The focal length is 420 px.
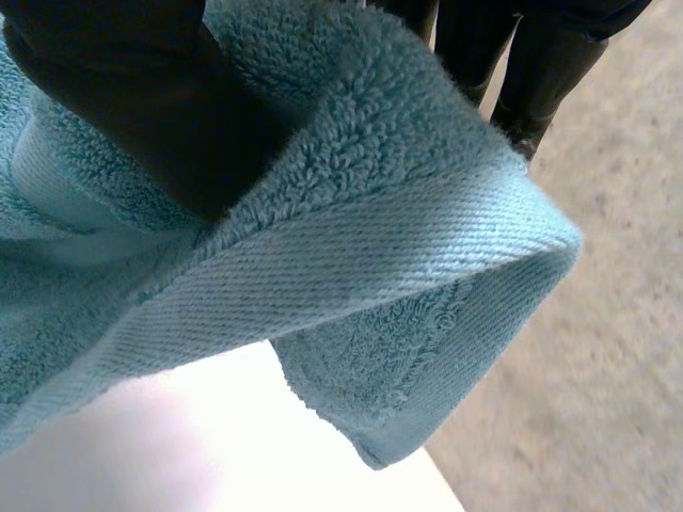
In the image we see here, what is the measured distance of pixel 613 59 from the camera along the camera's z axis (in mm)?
578

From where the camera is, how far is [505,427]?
0.570 meters

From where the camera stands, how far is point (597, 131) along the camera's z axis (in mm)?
574

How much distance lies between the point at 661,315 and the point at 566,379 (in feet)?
0.458

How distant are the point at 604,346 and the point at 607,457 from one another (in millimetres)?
137

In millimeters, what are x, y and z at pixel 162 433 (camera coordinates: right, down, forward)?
(-150, 156, 359)

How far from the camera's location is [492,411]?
0.578 m

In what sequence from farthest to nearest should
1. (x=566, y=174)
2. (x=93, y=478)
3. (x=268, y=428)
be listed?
(x=566, y=174), (x=268, y=428), (x=93, y=478)

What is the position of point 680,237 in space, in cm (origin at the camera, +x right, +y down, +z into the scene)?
(43.1, -1.9, 52.4)

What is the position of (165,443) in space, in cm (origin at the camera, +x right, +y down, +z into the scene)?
(-14.6, 16.2, 35.5)

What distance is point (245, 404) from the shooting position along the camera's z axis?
1.431 feet

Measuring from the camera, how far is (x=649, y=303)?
52.7 centimetres

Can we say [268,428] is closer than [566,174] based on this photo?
Yes

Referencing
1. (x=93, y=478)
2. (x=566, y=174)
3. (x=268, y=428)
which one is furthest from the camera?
(x=566, y=174)

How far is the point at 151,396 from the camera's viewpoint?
373 millimetres

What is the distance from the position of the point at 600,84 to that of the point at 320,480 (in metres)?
0.625

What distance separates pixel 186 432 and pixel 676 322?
57.6 centimetres

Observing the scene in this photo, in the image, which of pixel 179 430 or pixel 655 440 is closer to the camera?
pixel 179 430

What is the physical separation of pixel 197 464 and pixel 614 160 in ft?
2.019

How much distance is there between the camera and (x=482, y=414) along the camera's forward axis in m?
0.582

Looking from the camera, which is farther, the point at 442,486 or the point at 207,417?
the point at 442,486

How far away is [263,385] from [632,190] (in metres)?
0.531

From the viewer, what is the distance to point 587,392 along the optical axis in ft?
1.771
